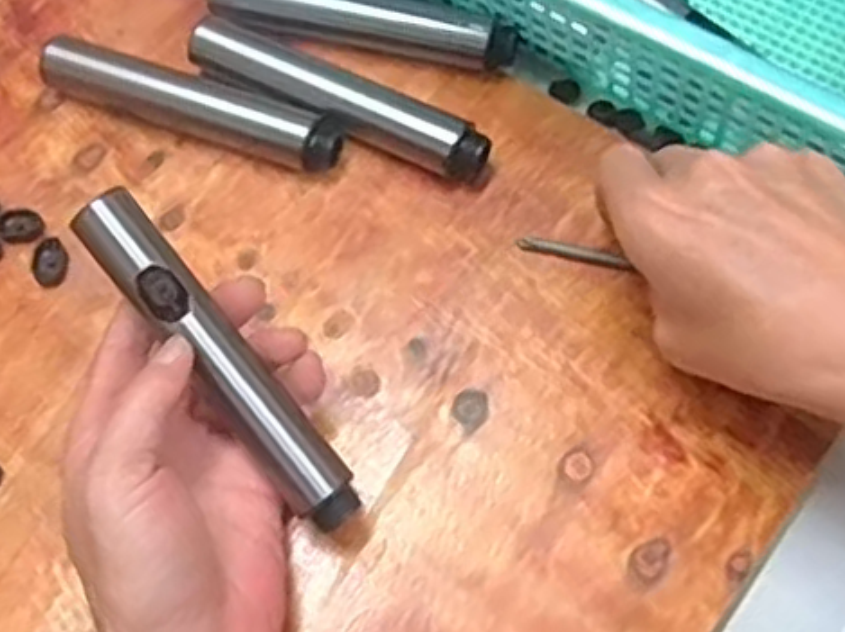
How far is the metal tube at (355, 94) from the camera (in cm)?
48.8
